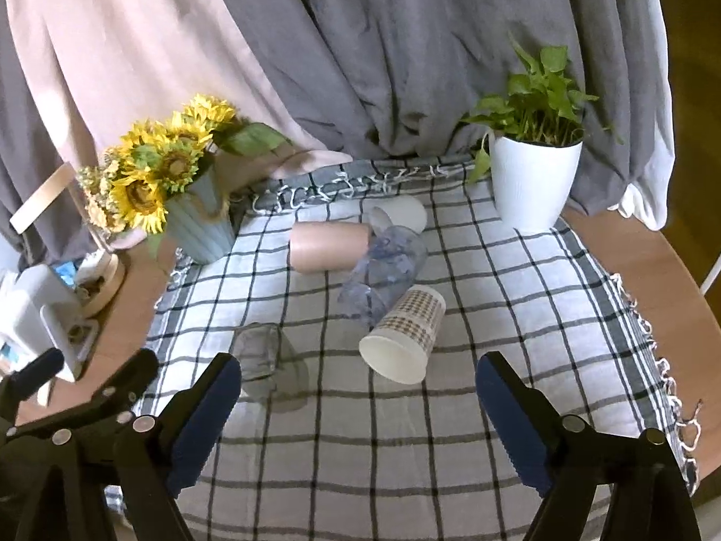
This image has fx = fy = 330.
Prompt: Work out how long the patterned paper cup is. (Unit: inches) Return JSON.
Response: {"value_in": 4.1}

Prompt: Width of the patterned paper cup please. (Unit: inches) Return JSON.
Response: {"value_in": 2.3}

Prompt: Distance from camera: which is greater, the checked cloth or the white potted plant at (533, 142)? Return JSON.
Response: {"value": "white potted plant"}

